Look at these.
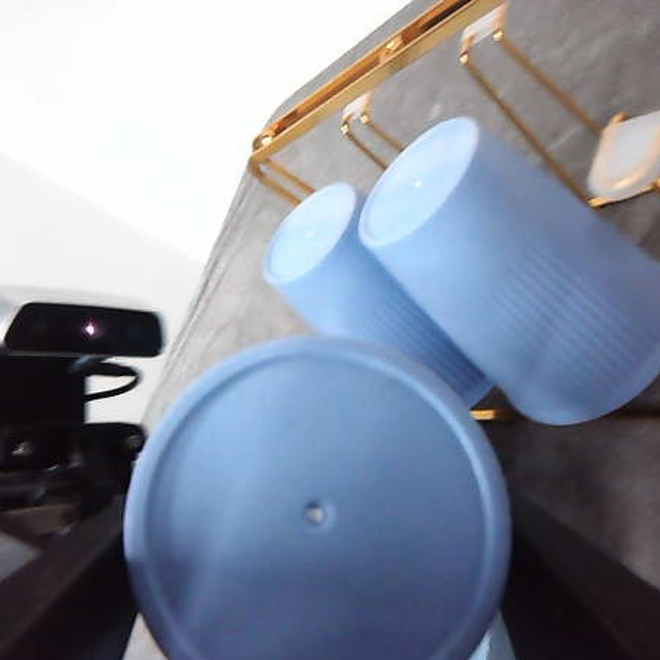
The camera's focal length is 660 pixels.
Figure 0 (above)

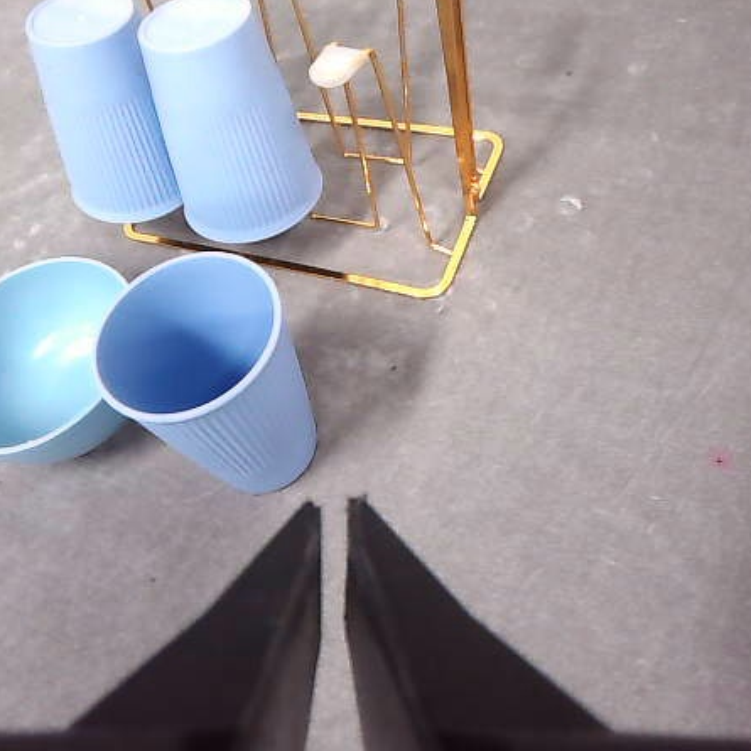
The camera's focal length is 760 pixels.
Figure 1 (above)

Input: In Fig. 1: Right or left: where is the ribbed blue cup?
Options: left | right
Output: left
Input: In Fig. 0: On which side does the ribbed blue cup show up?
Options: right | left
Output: right
